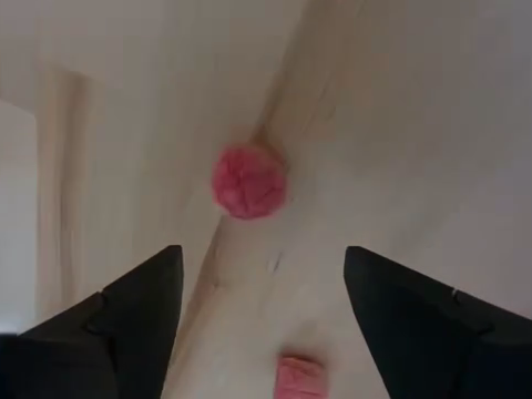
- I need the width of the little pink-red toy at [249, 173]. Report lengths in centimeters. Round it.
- 3cm.
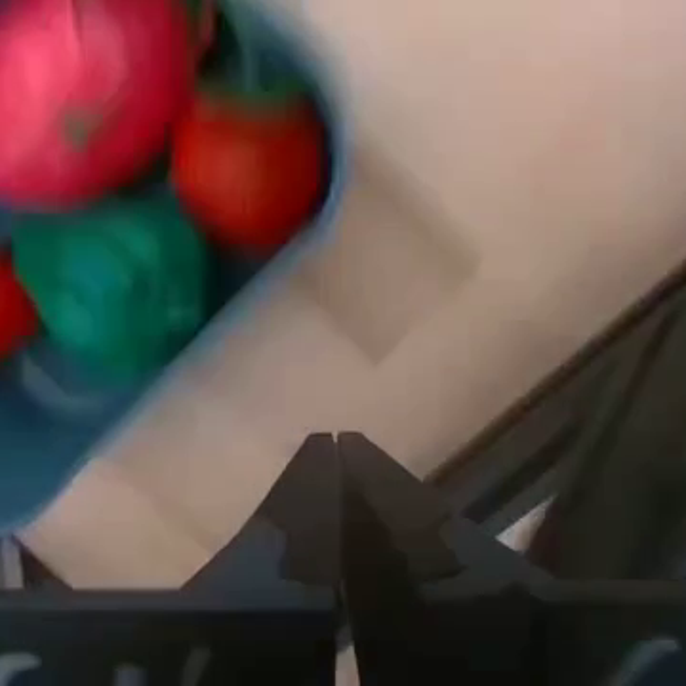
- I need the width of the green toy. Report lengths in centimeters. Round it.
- 5cm.
